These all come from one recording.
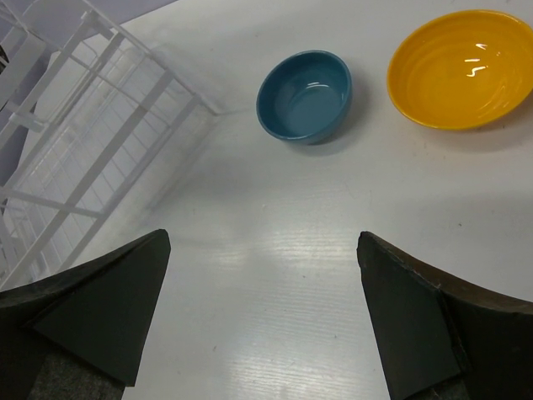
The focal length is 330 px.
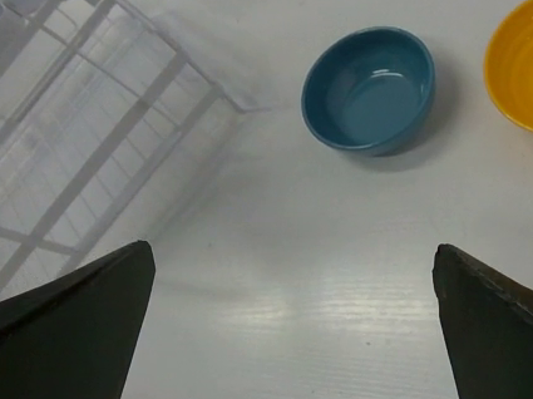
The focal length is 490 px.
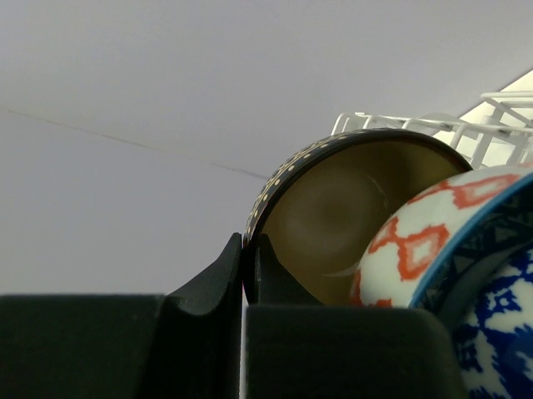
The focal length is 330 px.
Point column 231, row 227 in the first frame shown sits 17in from the camera.
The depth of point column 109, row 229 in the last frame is 19in.
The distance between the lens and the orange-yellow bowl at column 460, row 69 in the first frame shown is 13in.
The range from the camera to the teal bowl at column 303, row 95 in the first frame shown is 17in.
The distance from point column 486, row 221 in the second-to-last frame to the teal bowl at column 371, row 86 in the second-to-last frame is 6in.
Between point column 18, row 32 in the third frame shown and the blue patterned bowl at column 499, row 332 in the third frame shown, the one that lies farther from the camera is point column 18, row 32 in the third frame shown.
